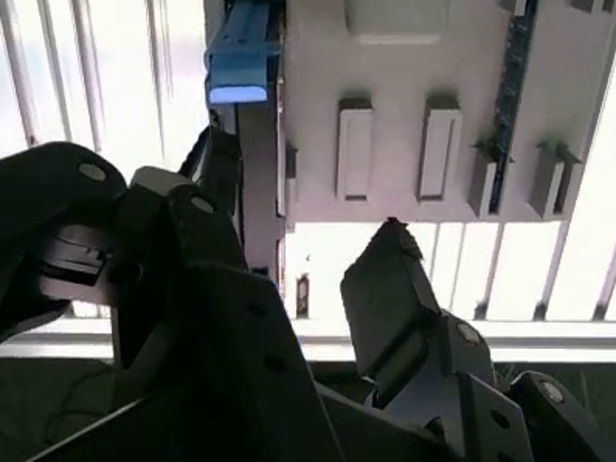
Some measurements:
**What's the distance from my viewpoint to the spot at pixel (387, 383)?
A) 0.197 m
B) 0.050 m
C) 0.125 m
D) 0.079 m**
C

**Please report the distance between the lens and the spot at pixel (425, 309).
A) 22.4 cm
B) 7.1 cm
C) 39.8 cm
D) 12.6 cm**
D

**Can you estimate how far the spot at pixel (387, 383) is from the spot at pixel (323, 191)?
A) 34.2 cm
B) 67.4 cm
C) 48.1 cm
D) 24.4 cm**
D

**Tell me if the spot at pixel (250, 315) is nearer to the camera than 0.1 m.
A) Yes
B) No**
A

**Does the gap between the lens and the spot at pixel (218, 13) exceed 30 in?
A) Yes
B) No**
B

